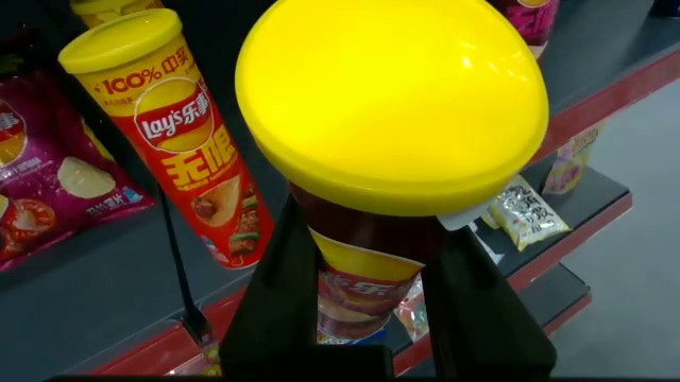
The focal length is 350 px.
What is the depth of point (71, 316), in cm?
32.1
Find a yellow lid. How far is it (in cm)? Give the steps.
Position in the image: (131, 36)
Edges: (61, 63), (178, 19)
Span in pixels = √((178 - 61)² + (63 - 19)²) = 125 px
True span ≈ 6.2 cm
Depth = focal length × true span / span in pixels = 350 × 6.2 / 125 = 17.4 cm
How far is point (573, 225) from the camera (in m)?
0.787
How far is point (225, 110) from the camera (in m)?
0.511
